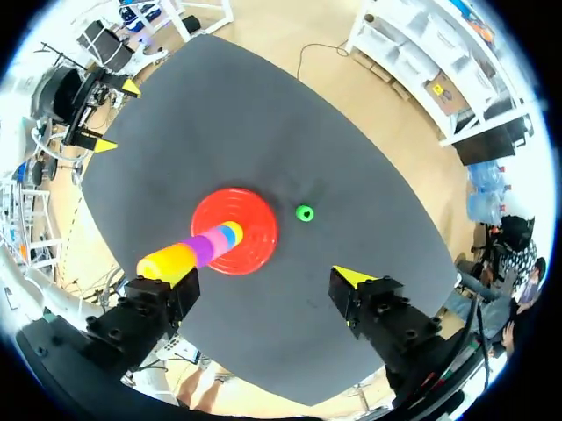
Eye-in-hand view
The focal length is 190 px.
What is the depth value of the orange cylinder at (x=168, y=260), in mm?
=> Approximately 137 mm.
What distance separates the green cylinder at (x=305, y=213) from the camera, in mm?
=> 313 mm, roughly.
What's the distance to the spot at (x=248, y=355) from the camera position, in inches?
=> Around 14.1 in.
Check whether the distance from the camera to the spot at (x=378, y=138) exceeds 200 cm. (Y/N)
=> N
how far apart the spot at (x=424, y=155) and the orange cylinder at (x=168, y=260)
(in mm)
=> Somewhere around 1559 mm.
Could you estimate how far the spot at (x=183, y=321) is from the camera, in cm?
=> The camera is 36.9 cm from the spot at (x=183, y=321).
